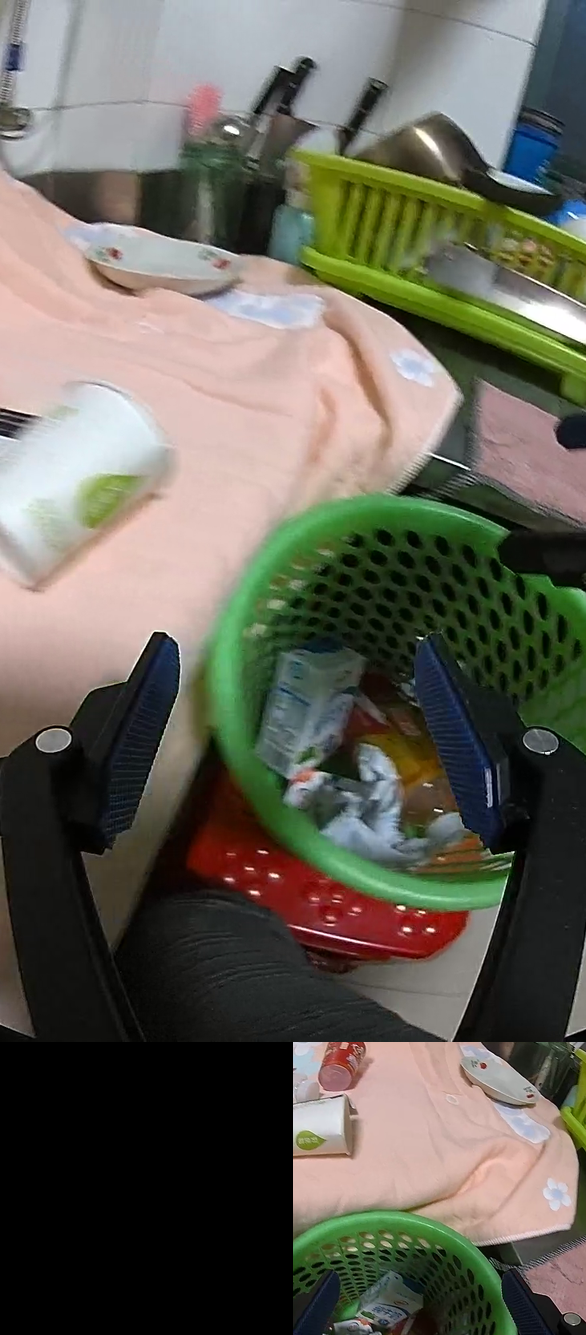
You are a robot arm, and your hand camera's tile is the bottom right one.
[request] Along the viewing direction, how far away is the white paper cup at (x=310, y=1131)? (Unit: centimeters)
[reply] 20.8 cm
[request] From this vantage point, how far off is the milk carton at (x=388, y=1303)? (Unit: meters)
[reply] 0.317 m
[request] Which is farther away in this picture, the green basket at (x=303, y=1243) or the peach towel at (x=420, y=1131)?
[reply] The peach towel
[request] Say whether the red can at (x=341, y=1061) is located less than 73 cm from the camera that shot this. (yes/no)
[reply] Yes
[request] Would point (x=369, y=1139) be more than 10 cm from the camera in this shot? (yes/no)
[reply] Yes
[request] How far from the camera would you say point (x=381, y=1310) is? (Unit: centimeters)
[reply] 32.4 cm
